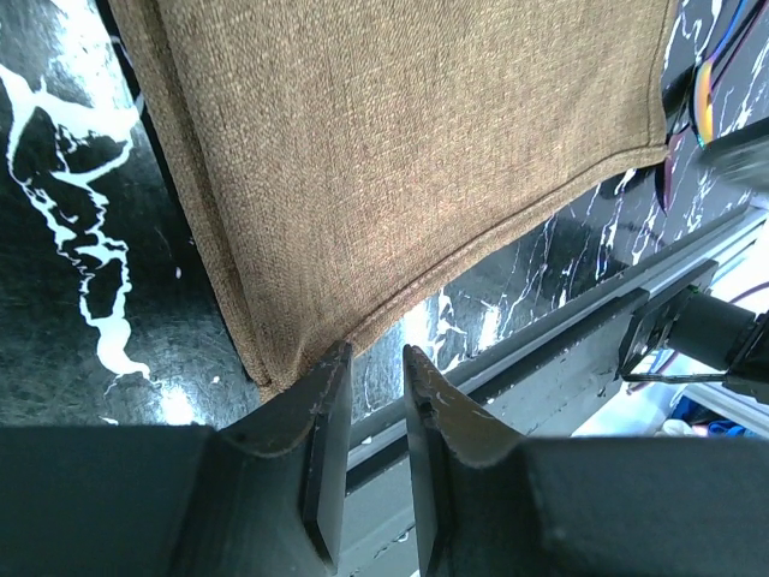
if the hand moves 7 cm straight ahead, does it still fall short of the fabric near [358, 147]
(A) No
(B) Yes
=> A
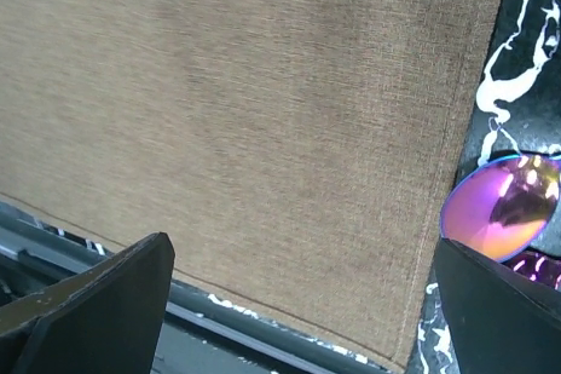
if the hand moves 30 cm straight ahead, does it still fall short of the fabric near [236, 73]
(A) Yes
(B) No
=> B
